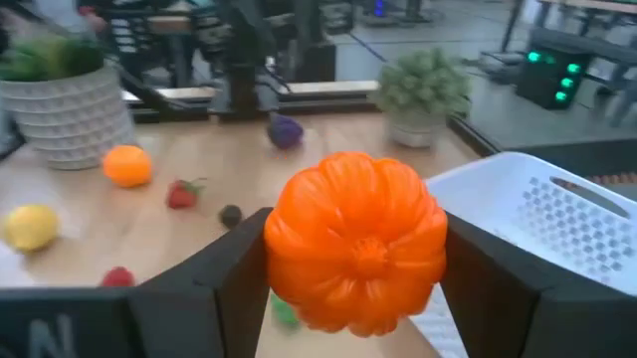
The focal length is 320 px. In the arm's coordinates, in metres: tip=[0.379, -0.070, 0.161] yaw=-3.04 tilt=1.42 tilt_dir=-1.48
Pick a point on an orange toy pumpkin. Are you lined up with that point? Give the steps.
Orange toy pumpkin: pixel (355, 254)
Where the gripper would land if lowered vertically: (348, 232)
Gap right in the picture ≈ -0.001 m
Gap up in the picture ≈ -0.023 m
Picture right, in the arm's axes = (cos(yaw), sin(yaw)) = (cos(-3.04), sin(-3.04)) = (-0.995, -0.101)
Picture up, in the arm's axes = (-sin(yaw), cos(yaw)) = (0.101, -0.995)
Move = gap right × picture right + gap up × picture up = -0.001 × (-0.995, -0.101) + (-0.023) × (0.101, -0.995) = (-0.001, 0.023) m
Target = tip + move = (0.379, -0.070) + (-0.001, 0.023) = (0.378, -0.047) m
Length of the move = √((-0.001)² + 0.023²) = 0.023 m
Lined up (within 0.02 m)? 0.023 ≥ 0.02, so no
